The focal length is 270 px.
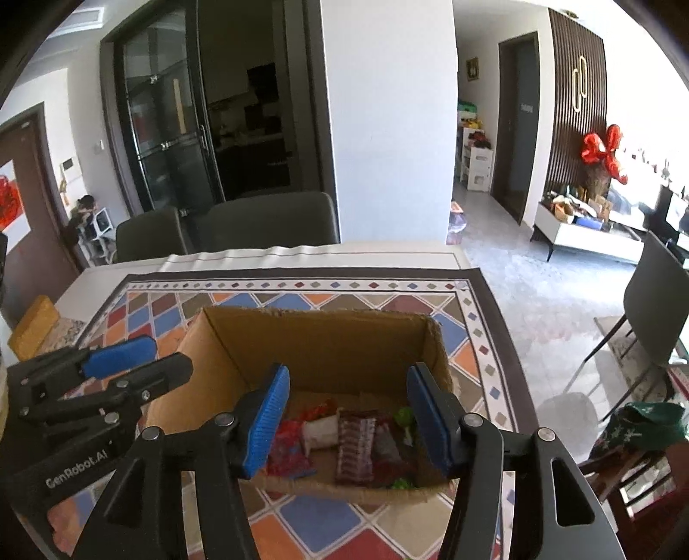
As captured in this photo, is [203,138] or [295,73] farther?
[203,138]

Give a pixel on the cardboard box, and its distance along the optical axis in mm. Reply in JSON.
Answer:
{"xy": [327, 344], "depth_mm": 256}

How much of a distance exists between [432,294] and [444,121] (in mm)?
998

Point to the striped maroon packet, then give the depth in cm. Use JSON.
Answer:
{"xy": [355, 448], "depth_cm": 24.4}

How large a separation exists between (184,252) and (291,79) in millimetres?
1064

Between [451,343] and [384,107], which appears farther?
[384,107]

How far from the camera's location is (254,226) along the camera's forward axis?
2.112ft

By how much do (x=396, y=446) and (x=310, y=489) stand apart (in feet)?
0.543

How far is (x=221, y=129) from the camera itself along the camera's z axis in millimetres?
2755

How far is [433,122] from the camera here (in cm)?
98.7

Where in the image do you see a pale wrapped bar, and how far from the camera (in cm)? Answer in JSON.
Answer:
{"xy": [321, 433], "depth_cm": 26.1}

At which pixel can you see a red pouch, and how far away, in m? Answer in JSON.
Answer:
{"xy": [289, 450], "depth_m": 0.240}

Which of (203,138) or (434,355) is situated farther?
(203,138)

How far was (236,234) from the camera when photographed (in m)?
0.650

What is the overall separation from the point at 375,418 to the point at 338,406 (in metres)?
0.058

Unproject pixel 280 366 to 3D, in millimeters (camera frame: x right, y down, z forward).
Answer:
(-29, 31, 112)

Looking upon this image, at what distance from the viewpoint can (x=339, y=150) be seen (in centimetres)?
112.2

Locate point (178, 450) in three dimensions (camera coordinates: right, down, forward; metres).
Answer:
(-0.053, 0.048, 0.061)

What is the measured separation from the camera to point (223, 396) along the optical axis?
0.898ft

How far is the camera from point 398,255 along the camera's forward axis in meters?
0.572

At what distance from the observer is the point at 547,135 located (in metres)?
1.445
